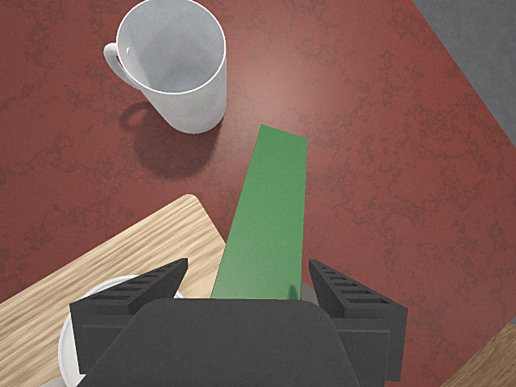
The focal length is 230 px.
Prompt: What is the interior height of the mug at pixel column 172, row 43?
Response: around 0.097 m

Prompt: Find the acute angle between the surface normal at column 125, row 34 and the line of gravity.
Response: around 90 degrees

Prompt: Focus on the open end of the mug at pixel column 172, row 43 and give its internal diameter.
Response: around 0.092 m

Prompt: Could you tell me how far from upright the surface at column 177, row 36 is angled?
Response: around 2 degrees

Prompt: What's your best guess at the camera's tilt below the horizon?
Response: around 82 degrees

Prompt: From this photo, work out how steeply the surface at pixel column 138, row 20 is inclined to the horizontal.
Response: around 90 degrees

